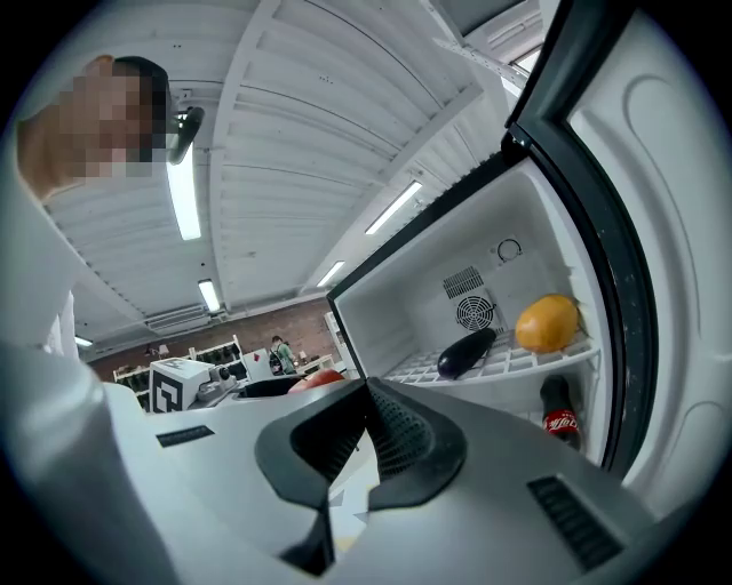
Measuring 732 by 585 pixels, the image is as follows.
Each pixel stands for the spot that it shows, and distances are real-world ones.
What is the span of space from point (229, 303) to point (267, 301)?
0.914 m

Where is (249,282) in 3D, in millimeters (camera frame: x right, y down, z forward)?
(-2398, -202, 3144)

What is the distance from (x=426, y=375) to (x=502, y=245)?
0.289 meters

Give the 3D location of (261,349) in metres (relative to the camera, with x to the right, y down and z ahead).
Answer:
(-2.431, 1.301, 3.516)

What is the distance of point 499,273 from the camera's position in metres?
0.300

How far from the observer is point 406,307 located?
1.555 feet

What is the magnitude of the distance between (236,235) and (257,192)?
76.0 cm

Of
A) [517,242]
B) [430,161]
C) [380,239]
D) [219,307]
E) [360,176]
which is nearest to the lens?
[517,242]

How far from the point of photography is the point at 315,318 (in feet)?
15.142

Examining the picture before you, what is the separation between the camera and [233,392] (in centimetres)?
17.2

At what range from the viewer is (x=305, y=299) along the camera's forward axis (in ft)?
14.655

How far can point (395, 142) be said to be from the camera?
1.690m

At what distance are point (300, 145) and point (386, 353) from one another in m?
1.965

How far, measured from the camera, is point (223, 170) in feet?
3.756

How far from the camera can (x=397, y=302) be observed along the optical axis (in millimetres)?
470

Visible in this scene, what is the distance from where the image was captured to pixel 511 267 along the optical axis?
0.919 feet

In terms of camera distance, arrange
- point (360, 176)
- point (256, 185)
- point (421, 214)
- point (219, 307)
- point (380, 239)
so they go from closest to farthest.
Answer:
point (421, 214)
point (256, 185)
point (360, 176)
point (219, 307)
point (380, 239)

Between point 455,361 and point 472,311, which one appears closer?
point 455,361

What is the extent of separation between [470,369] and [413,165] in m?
2.856

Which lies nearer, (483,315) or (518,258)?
(518,258)

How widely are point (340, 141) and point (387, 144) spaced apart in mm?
602

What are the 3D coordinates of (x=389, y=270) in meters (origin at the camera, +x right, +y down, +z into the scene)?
(0.037, -0.037, 0.280)
